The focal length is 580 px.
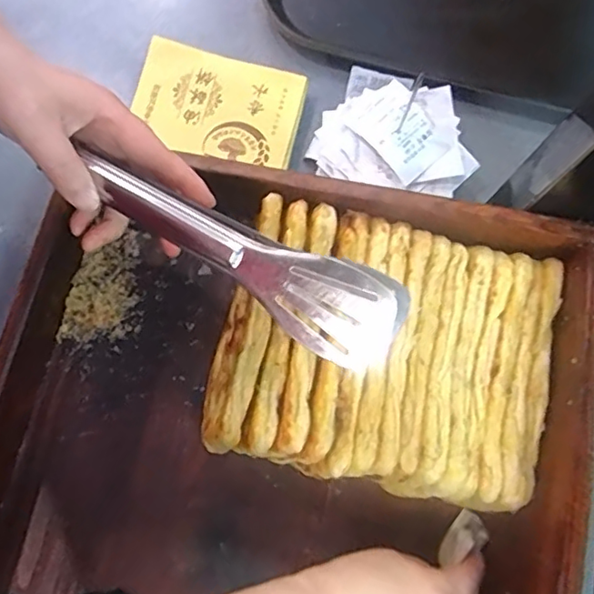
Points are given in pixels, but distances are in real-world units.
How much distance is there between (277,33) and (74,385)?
35.5cm

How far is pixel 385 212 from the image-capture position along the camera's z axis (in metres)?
0.401

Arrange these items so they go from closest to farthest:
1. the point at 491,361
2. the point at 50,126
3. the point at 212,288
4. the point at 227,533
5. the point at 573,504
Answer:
the point at 50,126, the point at 573,504, the point at 491,361, the point at 227,533, the point at 212,288

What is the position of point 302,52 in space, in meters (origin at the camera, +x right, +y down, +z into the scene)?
(0.005, -0.222, 0.530)

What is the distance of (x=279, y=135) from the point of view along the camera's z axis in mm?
488

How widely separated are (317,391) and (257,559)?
0.138 metres

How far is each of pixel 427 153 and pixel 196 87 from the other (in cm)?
20.1

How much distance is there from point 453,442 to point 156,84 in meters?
0.368

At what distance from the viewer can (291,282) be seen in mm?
276

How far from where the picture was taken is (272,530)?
1.387 ft

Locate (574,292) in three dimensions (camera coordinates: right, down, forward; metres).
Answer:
(0.178, -0.003, 0.374)

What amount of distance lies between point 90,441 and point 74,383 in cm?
4.5

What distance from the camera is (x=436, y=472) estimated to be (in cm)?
35.8

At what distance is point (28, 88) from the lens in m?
0.309

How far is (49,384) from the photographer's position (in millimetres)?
438

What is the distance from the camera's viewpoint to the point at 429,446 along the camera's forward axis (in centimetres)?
36.3

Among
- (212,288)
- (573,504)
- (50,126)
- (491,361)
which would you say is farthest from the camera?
(212,288)

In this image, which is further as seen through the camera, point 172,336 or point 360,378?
point 172,336

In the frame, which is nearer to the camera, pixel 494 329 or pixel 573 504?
pixel 573 504

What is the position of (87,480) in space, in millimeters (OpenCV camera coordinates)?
(-154, 135, 428)

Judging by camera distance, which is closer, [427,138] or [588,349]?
[588,349]

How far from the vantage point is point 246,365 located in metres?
0.372

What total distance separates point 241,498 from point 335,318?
21.7 centimetres
